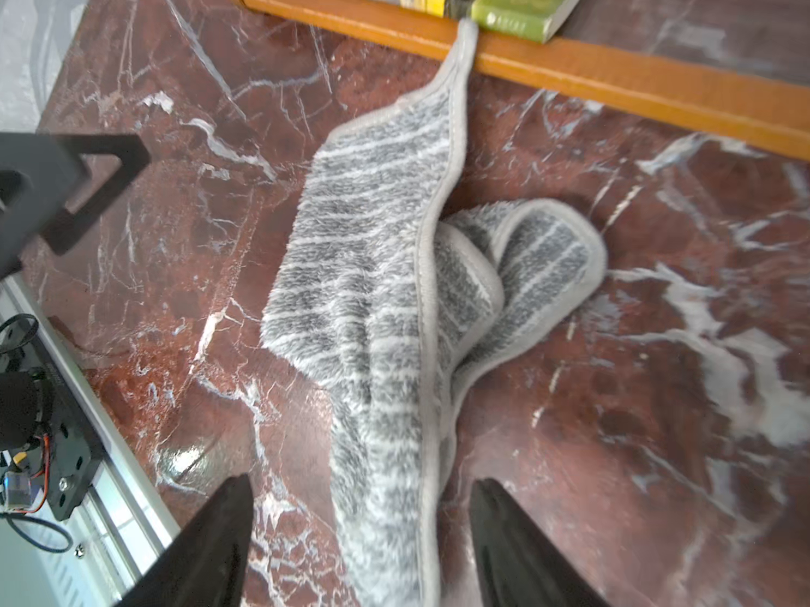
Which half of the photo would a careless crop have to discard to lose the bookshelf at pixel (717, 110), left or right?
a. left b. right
b
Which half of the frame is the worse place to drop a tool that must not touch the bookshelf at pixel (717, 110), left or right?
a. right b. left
a
